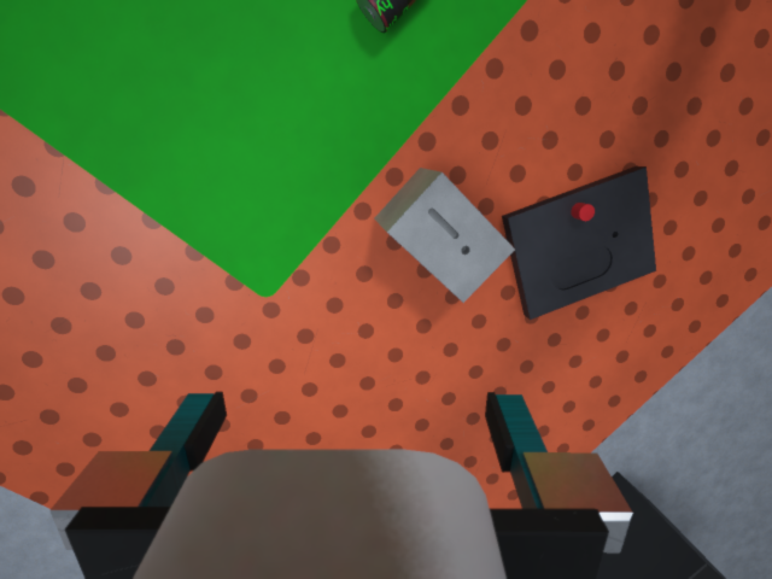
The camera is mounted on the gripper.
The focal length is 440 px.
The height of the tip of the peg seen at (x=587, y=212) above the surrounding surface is 1.3 cm.
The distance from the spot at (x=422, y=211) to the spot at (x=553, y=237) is 15.3 cm.
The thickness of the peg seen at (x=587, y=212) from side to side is 1.5 cm.
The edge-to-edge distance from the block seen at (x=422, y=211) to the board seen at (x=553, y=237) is 2.0 cm.
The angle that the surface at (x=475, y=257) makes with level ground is 1 degree.
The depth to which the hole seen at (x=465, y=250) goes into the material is 0.9 cm.
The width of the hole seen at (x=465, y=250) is 0.7 cm.
